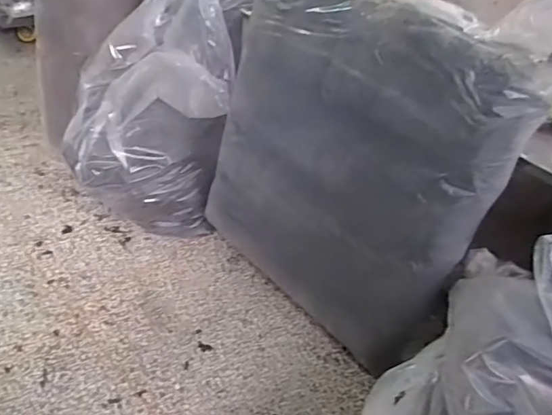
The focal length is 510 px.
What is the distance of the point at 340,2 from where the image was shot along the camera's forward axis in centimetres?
109.7

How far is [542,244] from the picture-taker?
1019mm

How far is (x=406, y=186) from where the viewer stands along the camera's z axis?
3.777 feet

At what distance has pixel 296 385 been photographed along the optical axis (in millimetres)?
1407

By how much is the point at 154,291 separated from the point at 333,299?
1.809 ft

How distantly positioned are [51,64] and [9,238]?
602 millimetres

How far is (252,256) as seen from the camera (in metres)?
1.624

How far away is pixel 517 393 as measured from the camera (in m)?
0.911

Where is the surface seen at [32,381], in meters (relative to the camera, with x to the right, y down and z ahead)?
(-0.649, 0.462, 1.327)

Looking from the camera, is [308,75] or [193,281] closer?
[308,75]

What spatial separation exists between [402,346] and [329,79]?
0.748 metres

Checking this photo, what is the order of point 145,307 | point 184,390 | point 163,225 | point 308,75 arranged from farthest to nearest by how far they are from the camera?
1. point 163,225
2. point 145,307
3. point 184,390
4. point 308,75

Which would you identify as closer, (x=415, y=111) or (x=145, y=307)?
(x=415, y=111)

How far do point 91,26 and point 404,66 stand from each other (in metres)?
1.101

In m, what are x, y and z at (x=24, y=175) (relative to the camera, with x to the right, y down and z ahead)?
(-0.951, -0.120, 1.860)

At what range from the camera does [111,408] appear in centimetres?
129.4

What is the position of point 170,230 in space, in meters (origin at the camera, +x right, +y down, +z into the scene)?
(-0.364, 0.079, 1.736)

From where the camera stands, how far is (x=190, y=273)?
1638mm

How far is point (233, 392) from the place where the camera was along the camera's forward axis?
1.364 m

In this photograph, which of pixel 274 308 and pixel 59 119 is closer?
pixel 274 308

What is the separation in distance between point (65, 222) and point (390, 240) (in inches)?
44.05

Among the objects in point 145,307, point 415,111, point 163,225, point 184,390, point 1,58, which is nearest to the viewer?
point 415,111

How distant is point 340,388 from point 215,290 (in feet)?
1.527
